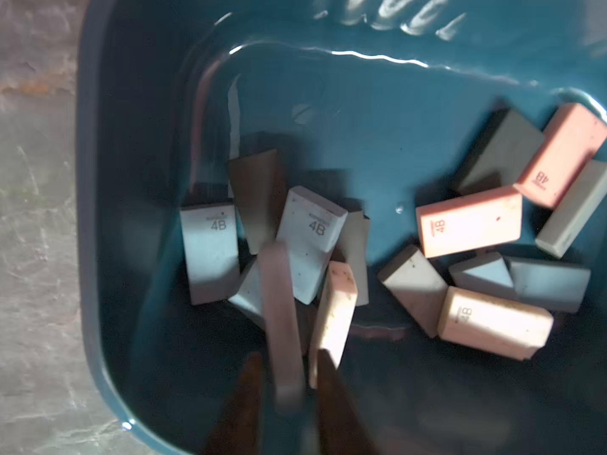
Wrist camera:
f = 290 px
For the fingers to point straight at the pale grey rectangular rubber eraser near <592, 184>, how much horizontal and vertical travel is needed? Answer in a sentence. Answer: The gripper is lined up with the pale grey rectangular rubber eraser near <592, 184> once it moves 15 centimeters to the right and 3 centimeters up.
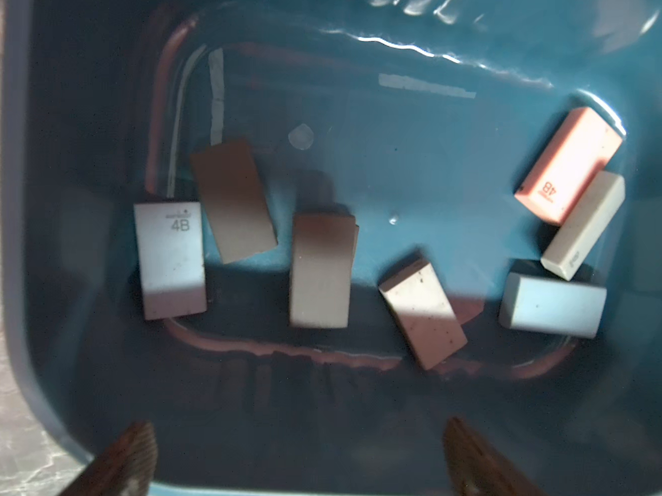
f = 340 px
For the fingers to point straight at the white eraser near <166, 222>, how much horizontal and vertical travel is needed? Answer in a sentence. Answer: The gripper is lined up with the white eraser near <166, 222> once it moves 5 centimeters to the left and 4 centimeters up.
